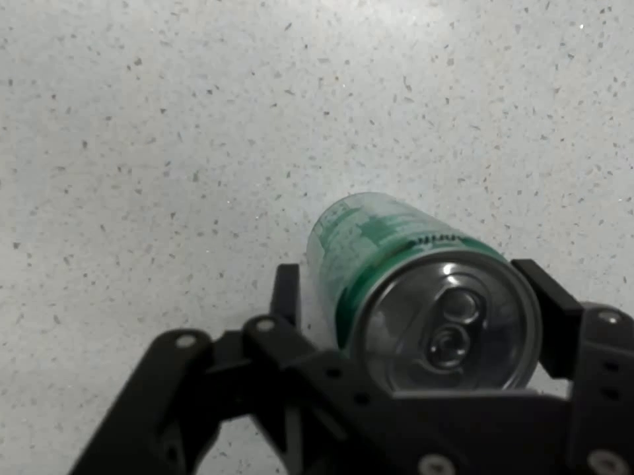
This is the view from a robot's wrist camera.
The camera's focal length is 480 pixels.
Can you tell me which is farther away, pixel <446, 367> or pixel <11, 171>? Pixel <11, 171>.
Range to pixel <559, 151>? About 9 inches.
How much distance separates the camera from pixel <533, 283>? About 6 inches.
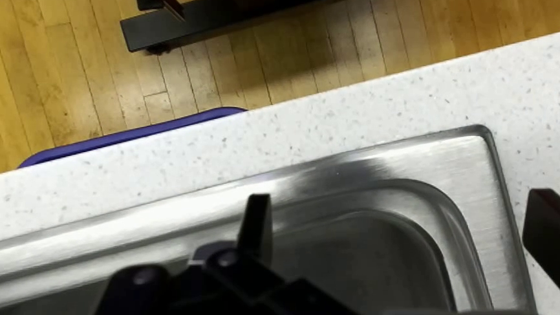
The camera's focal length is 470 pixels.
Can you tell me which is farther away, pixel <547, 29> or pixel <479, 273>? Pixel <547, 29>.
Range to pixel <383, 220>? About 12 inches.
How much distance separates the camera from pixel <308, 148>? About 12 inches.
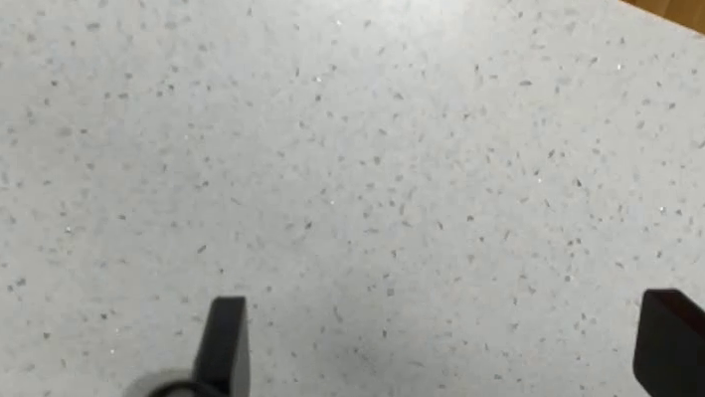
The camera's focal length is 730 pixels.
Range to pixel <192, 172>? About 10 inches.
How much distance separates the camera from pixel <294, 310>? About 11 inches.
